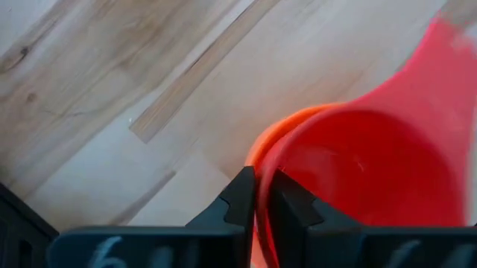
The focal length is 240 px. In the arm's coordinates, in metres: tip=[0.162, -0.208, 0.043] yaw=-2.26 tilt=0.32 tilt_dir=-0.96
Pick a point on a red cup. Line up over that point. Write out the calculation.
Red cup: pixel (364, 171)
Spot straight below the gripper: (248, 161)
Error right in the picture ≈ 0.064 m
Error up in the picture ≈ -0.003 m
Picture right, in the arm's axes = (cos(yaw), sin(yaw)) = (cos(-2.26), sin(-2.26)) = (-0.636, -0.772)
Picture up, in the arm's axes = (-sin(yaw), cos(yaw)) = (0.772, -0.636)
Move = error right · picture right + error up · picture up = 0.064 · (-0.636, -0.772) + (-0.003) · (0.772, -0.636) = (-0.043, -0.048) m
Target = tip + move = (0.162, -0.208) + (-0.043, -0.048) = (0.119, -0.256) m
Length of the move = √((-0.043)² + (-0.048)²) = 0.064 m
Lined up already (within 0.02 m)? 0.064 ≥ 0.02, so no
